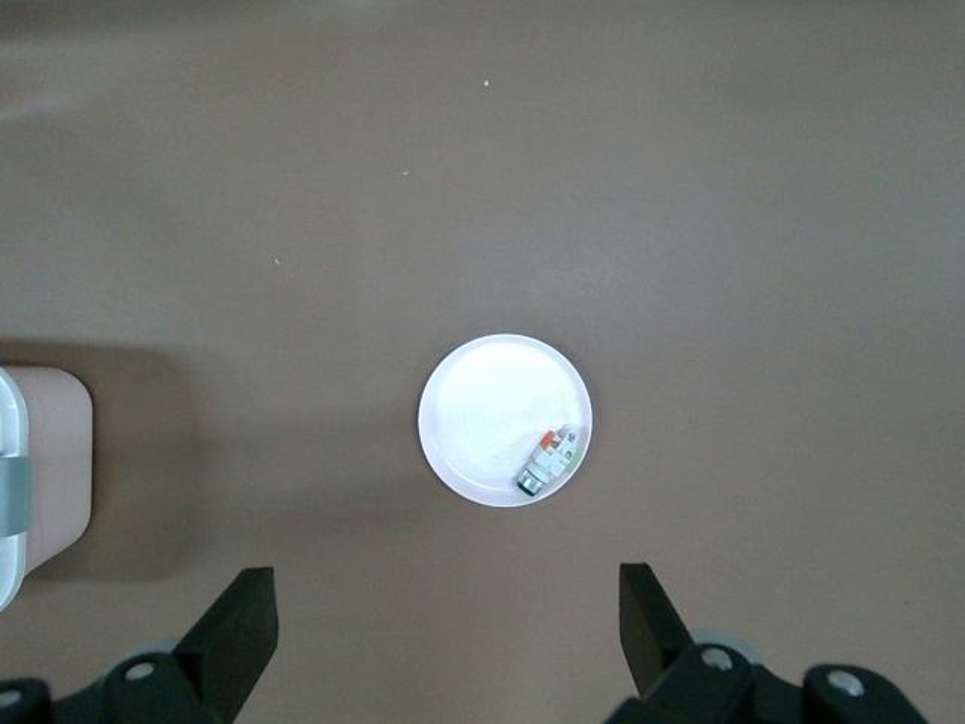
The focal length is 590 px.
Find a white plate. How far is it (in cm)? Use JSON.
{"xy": [474, 415], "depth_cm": 63.3}
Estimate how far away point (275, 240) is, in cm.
62.4
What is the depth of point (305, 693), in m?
0.646
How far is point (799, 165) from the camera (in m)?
0.631
